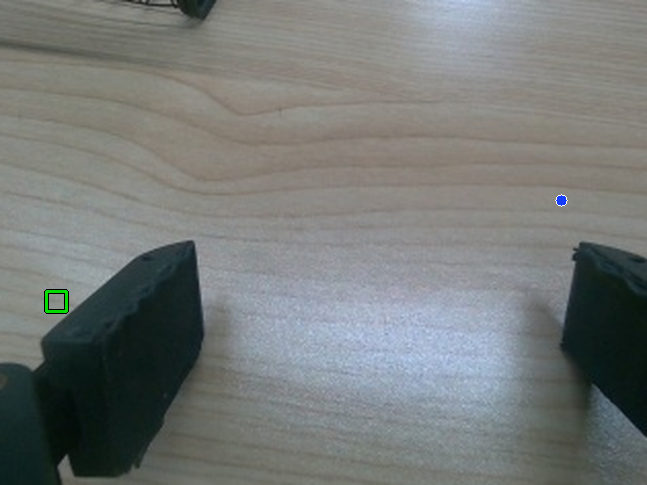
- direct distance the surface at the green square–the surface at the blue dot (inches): 5.2
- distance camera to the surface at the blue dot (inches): 4.6
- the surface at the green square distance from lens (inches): 4.3
